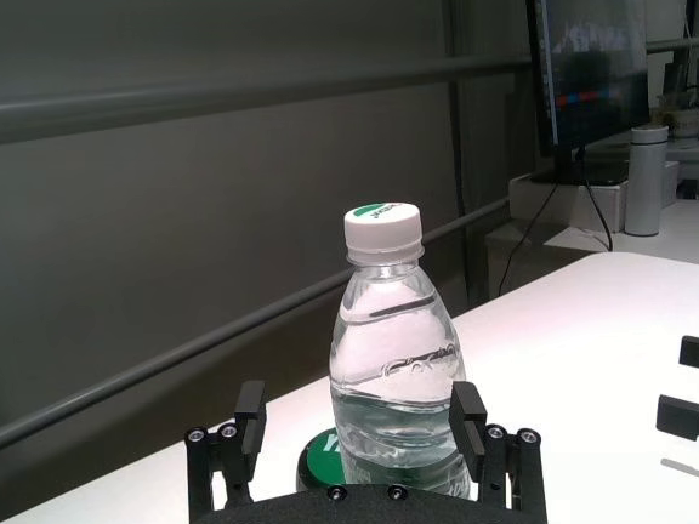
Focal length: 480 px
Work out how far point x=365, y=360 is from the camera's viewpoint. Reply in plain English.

Close to 20.4cm.

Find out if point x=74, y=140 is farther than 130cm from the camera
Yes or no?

No.

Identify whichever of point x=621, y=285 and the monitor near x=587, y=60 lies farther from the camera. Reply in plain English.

Probably the monitor near x=587, y=60.

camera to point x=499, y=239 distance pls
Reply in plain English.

Maybe 113.8cm.

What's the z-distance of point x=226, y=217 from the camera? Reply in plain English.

Estimated at 91.5cm.

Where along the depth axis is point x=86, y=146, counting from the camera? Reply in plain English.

Estimated at 73.1cm.

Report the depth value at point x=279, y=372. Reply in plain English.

Roughly 108.6cm from the viewpoint.

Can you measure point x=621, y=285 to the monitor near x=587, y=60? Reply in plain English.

Estimated: 60.9cm.

